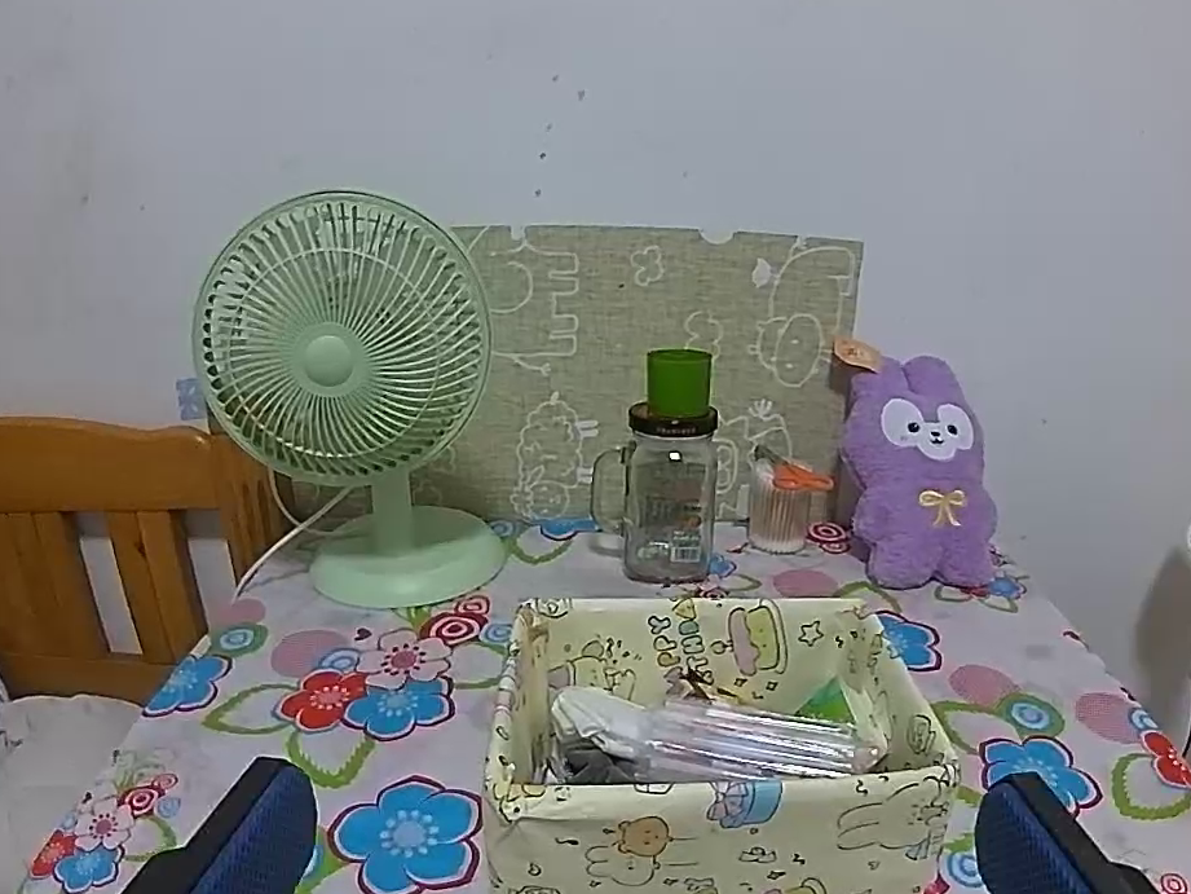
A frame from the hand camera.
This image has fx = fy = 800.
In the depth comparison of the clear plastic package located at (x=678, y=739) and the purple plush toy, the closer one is the clear plastic package.
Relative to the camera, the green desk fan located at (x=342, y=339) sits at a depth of 0.484m.
